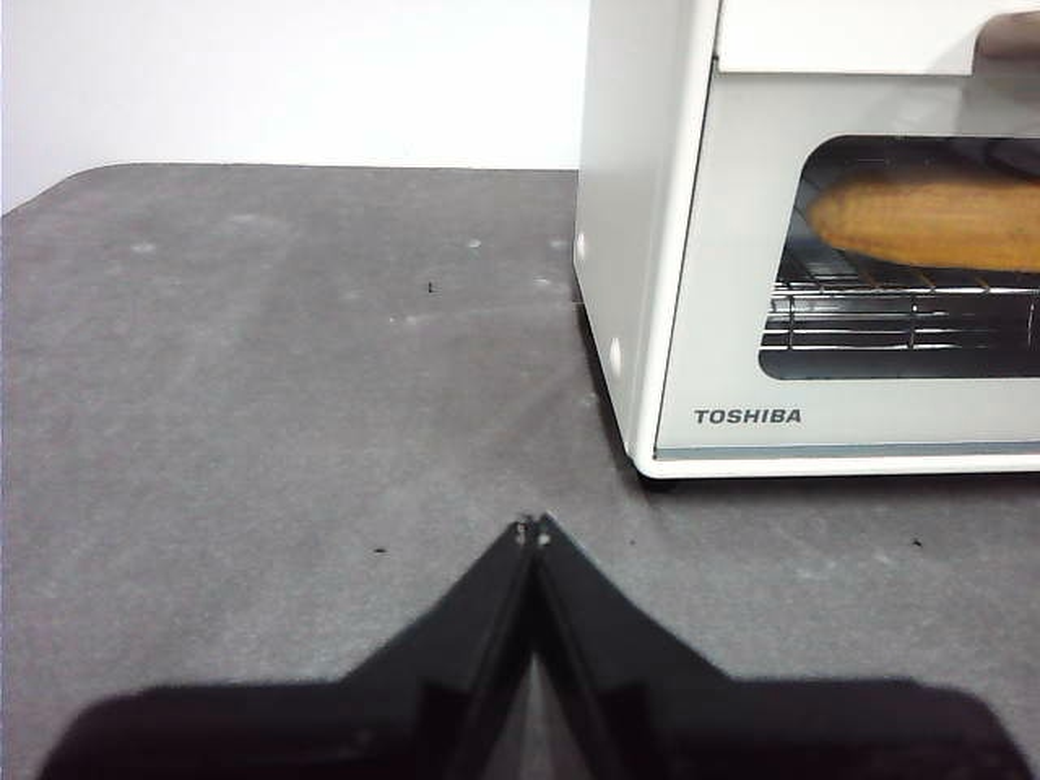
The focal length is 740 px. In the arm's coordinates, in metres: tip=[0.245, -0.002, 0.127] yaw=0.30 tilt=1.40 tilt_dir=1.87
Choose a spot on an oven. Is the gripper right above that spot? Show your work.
Oven: pixel (839, 215)
Going straight down, the gripper lands: below the picture
Gap right in the picture ≈ 0.099 m
Gap up in the picture ≈ 0.147 m
Picture right, in the arm's axes = (cos(yaw), sin(yaw)) = (cos(0.30), sin(0.30)) = (0.955, 0.296)
Picture up, in the arm's axes = (-sin(yaw), cos(yaw)) = (-0.296, 0.955)
Move = gap right * picture right + gap up * picture up = 0.099 * (0.955, 0.296) + 0.147 * (-0.296, 0.955) = (0.051, 0.170) m
Goal = tip + move = (0.245, -0.002) + (0.051, 0.170) = (0.296, 0.168) m
Length of the move = sqrt(0.051^2 + 0.170^2) = 0.177 m
Lined up (within 0.02 m)? 0.177 >= 0.02, so no
